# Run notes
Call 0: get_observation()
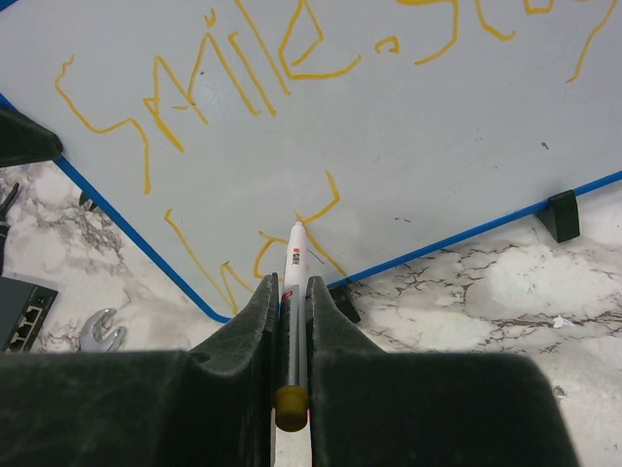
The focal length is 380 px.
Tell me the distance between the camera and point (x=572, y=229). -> 8.7 inches.
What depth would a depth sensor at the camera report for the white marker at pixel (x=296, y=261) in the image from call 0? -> 6.6 inches.
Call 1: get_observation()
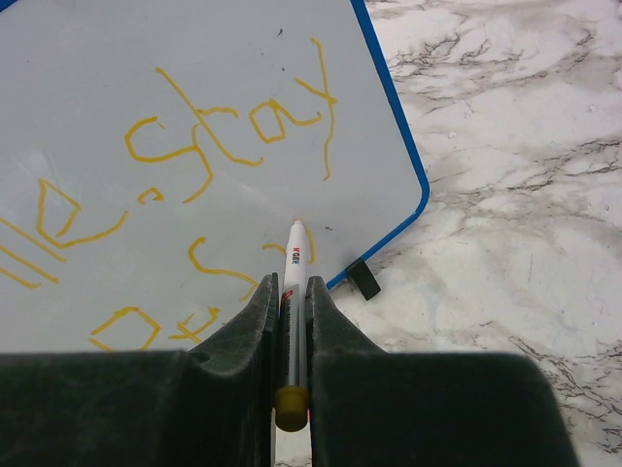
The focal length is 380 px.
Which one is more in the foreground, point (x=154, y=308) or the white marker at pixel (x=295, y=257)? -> The white marker at pixel (x=295, y=257).
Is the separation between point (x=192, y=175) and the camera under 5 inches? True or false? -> False.
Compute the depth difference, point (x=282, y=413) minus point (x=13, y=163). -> -2.3 inches.
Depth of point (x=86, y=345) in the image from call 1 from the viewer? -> 7.8 inches.
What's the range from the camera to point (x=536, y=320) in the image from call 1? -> 9.4 inches.
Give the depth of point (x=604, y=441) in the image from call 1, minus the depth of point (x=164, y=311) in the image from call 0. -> -4.4 inches.
